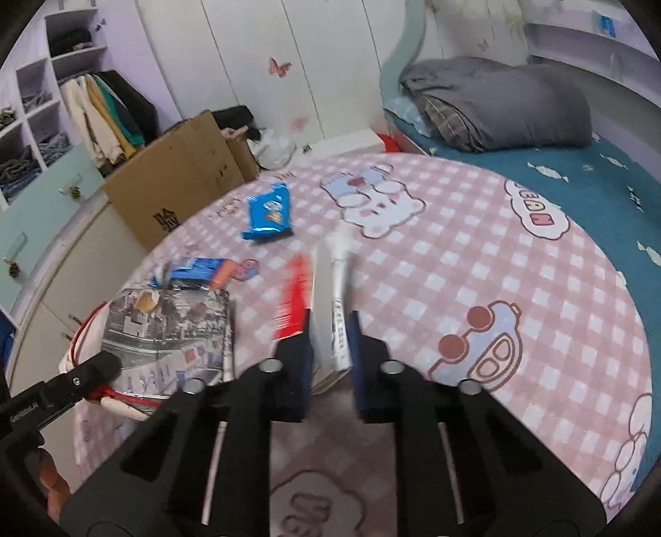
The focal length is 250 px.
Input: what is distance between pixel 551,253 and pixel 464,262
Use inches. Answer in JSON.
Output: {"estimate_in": 2.9}
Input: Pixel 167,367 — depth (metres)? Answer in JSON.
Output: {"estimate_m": 0.134}
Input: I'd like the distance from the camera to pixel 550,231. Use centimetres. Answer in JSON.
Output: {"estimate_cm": 14.8}
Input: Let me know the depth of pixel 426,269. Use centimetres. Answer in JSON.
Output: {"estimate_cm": 16.5}
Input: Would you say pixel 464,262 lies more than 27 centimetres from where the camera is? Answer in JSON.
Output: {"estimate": false}
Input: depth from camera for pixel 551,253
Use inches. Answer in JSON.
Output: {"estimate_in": 5.3}
